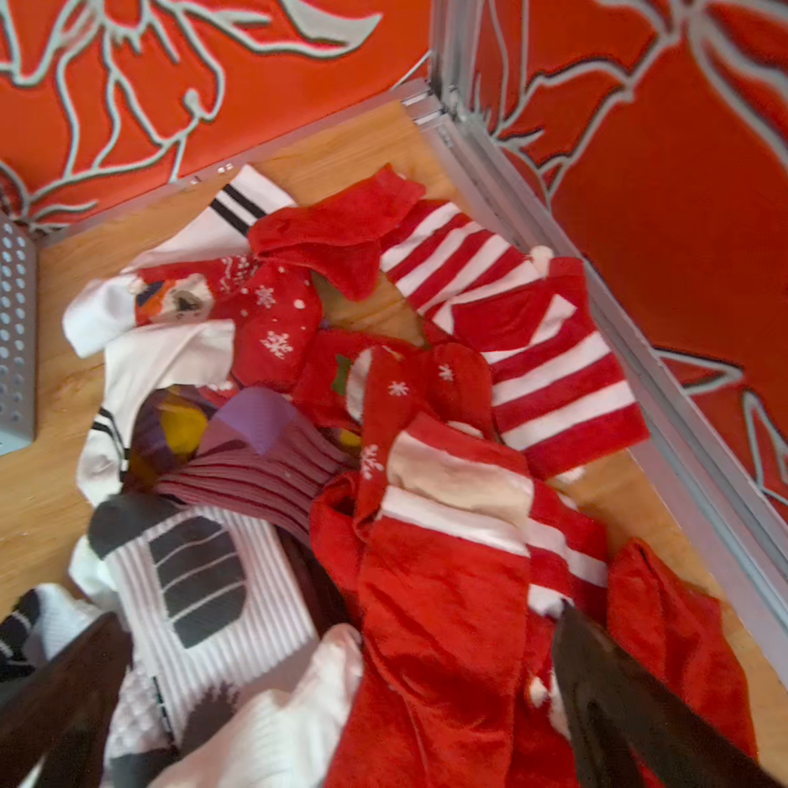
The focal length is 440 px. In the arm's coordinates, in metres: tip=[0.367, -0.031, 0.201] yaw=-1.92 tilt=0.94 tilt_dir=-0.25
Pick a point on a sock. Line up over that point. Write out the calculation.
Sock: pixel (155, 356)
Spot straight below the gripper: (379, 629)
Error right in the picture ≈ -0.129 m
Error up in the picture ≈ 0.134 m
Picture right, in the arm's axes = (cos(yaw), sin(yaw)) = (cos(-1.92), sin(-1.92)) = (-0.342, -0.940)
Picture up, in the arm's axes = (-sin(yaw), cos(yaw)) = (0.940, -0.342)
Move = error right × picture right + error up × picture up = -0.129 × (-0.342, -0.940) + 0.134 × (0.940, -0.342) = (0.170, 0.075) m
Goal = tip + move = (0.367, -0.031) + (0.170, 0.075) = (0.537, 0.044) m
Distance to move = √(0.170² + 0.075²) = 0.186 m
Already lined up (within 0.02 m)? 0.186 ≥ 0.02, so no
